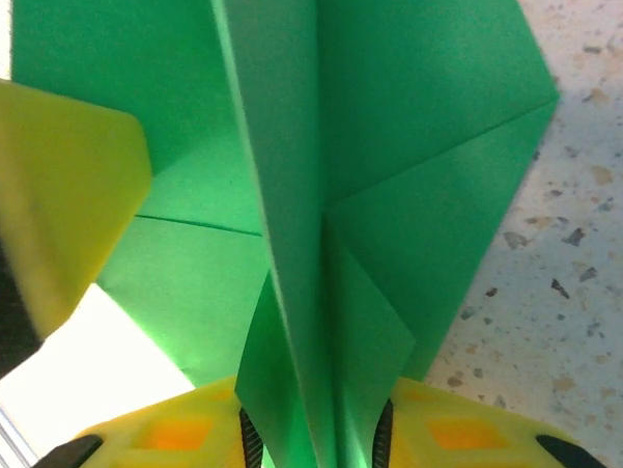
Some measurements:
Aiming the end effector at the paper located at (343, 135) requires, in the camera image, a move up.
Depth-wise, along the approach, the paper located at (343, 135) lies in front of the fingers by 2.0 cm.
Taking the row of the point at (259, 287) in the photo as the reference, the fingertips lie below it.
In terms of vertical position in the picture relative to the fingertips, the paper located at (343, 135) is further up.
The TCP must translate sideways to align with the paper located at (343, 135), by 0.6 cm right.
